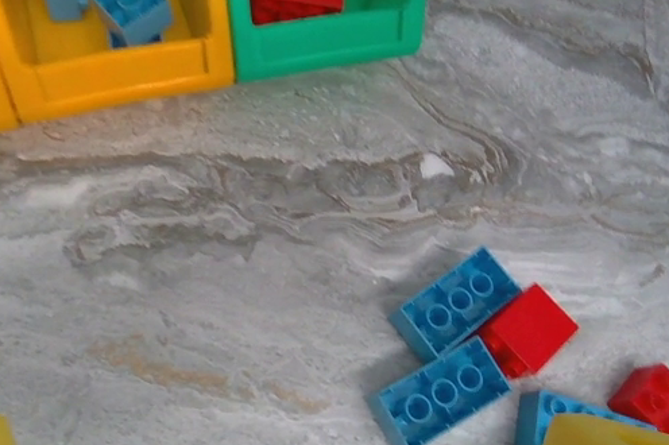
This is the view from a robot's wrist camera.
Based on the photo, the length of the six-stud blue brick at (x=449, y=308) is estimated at 6.7 cm.
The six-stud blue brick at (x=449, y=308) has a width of 3.2 cm.
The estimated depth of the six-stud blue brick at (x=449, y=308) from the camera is 27.8 cm.
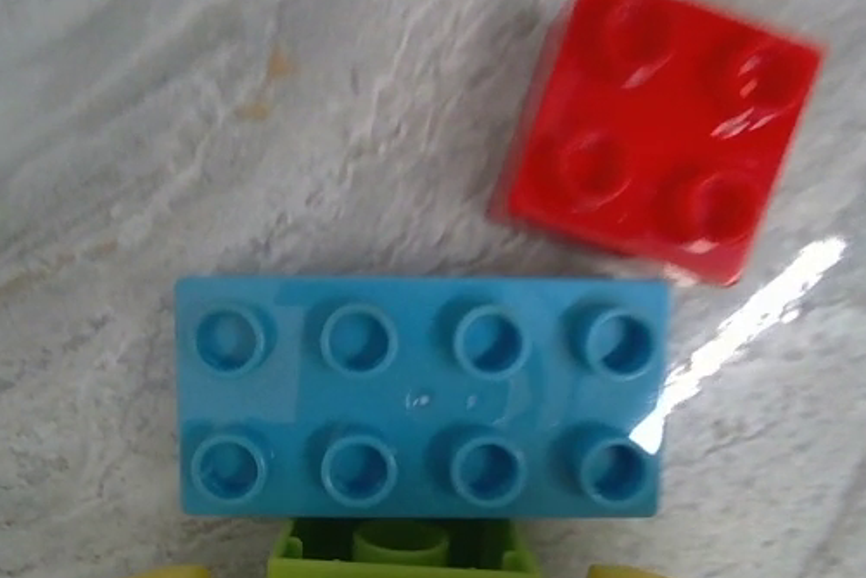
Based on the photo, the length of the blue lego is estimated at 6.2 cm.
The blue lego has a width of 3.1 cm.
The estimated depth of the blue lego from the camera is 8.8 cm.
